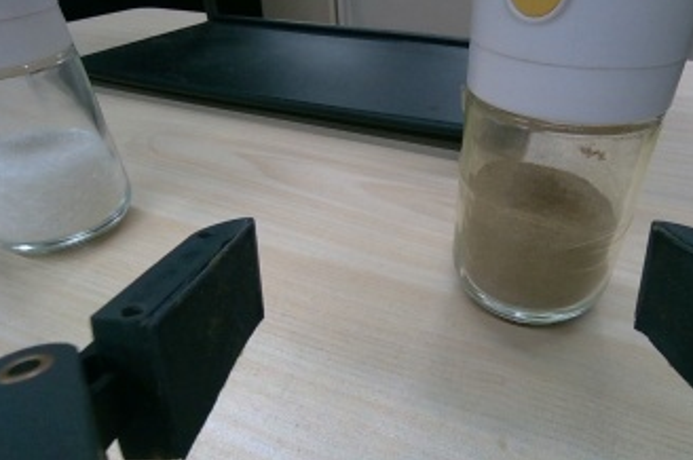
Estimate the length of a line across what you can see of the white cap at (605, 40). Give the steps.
Actual size ≈ 5.4 cm
Edge pixels: (472, 40), (689, 40)
Size in the image = 689 - 472 = 217 px
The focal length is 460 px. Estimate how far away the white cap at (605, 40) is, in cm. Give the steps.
Depth = focal length · actual size / size in the image = 460 · 5.4 / 217 = 11.4 cm
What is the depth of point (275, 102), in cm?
31.4
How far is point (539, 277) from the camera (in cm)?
15.1
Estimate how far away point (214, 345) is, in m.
0.077
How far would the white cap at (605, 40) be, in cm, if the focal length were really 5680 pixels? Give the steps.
Depth = focal length · actual size / size in the image = 5680 · 5.4 / 217 = 141.3 cm
